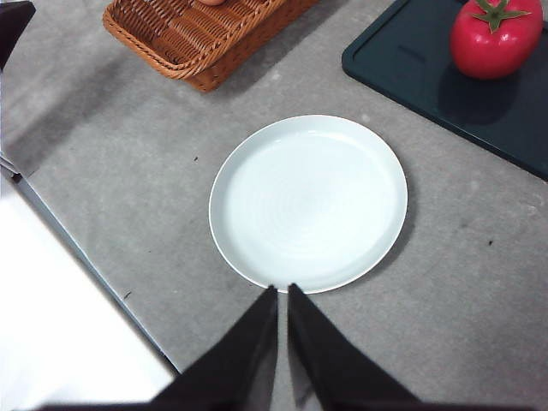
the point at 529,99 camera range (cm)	36.6
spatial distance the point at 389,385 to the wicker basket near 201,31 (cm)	52.3
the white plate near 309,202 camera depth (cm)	36.9
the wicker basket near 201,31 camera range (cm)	50.7
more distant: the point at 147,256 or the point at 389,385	point at 147,256
